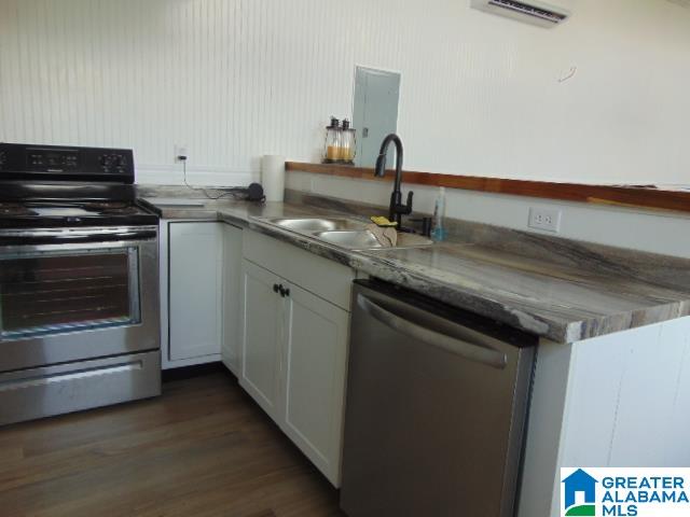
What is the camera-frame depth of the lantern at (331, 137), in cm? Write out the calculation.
Edges: (333, 116), (330, 163)
Real size across the line of sight ≈ 27.1 cm
Size in pixels = √((333 − 330)² + (163 − 116)²) = 47 px
Focal length ≈ 500 px
Distance from the camera = focal length × real size ÷ size in pixels = 500 × 27.1 ÷ 47 = 288.3 cm
